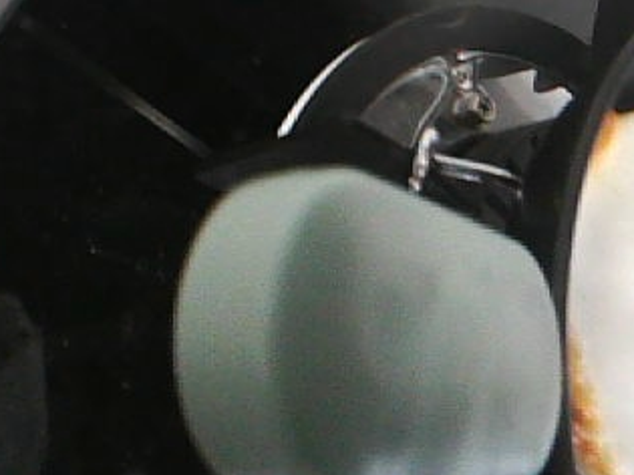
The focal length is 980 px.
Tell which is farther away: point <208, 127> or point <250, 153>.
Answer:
Point <208, 127>
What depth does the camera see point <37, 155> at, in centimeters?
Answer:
19.5 cm
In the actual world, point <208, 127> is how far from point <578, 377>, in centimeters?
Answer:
9.5 cm
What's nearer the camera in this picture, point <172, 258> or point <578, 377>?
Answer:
Point <578, 377>
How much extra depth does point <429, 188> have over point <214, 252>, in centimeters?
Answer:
8.5 cm
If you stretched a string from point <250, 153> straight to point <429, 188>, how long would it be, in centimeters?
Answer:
3.4 cm
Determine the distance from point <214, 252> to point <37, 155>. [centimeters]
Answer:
11.6 cm
